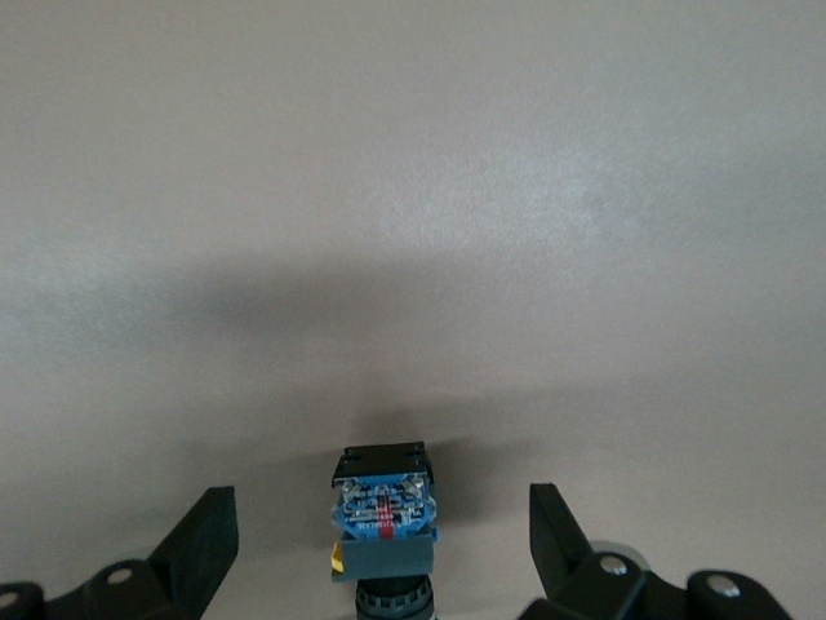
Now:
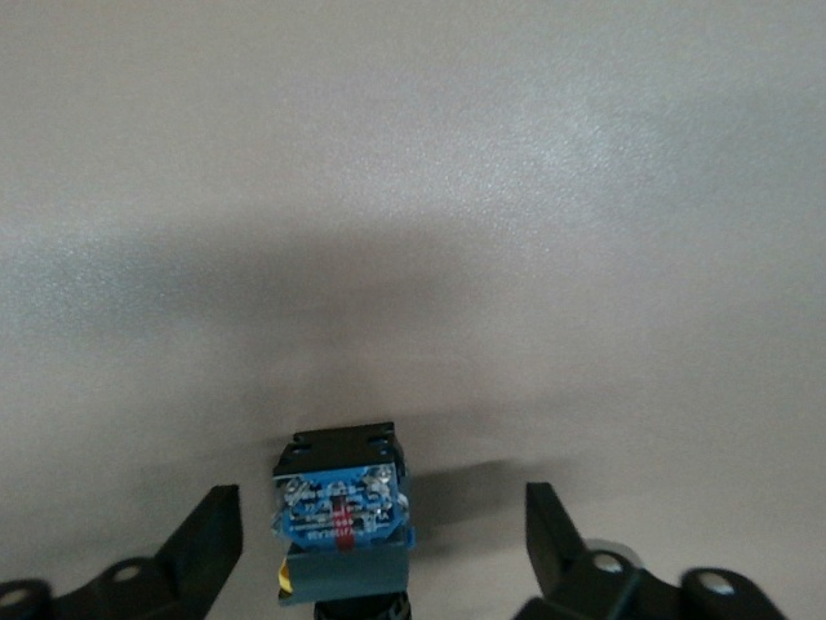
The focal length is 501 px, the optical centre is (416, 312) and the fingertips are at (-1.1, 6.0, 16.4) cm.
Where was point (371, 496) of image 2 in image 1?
[408, 497]
